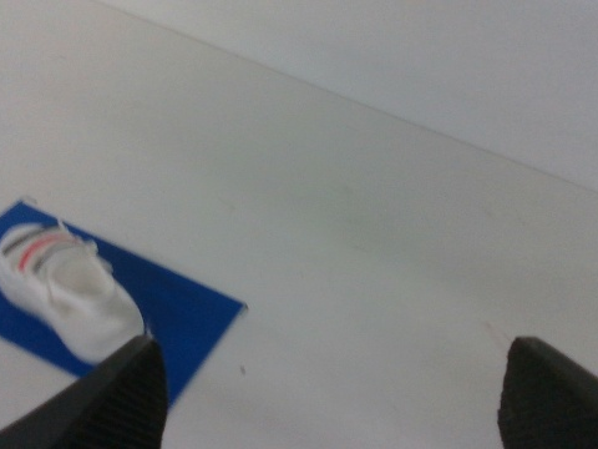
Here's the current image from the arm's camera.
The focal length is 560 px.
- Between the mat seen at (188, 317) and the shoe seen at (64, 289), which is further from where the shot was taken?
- the mat
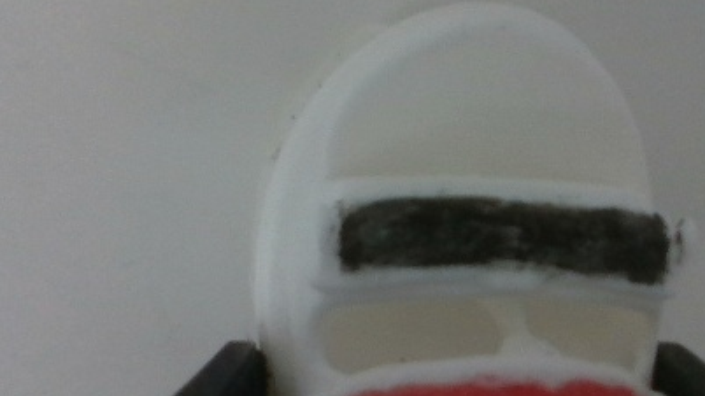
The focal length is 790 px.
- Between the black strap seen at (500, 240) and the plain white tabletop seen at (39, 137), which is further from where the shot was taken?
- the plain white tabletop
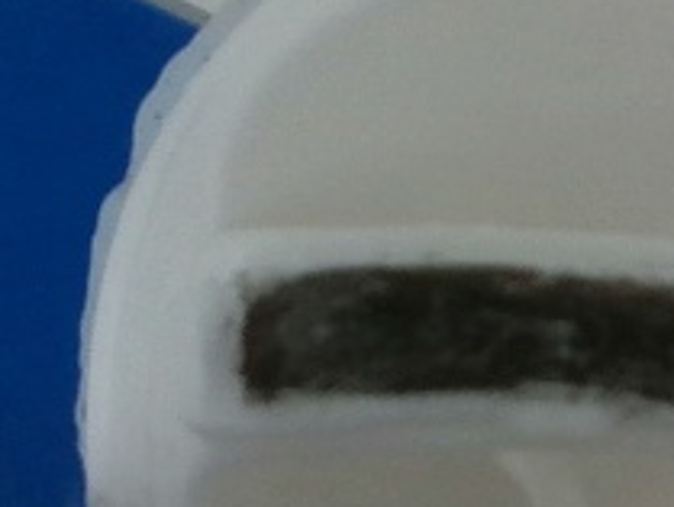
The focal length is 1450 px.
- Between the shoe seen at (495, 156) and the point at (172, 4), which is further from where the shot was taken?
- the point at (172, 4)
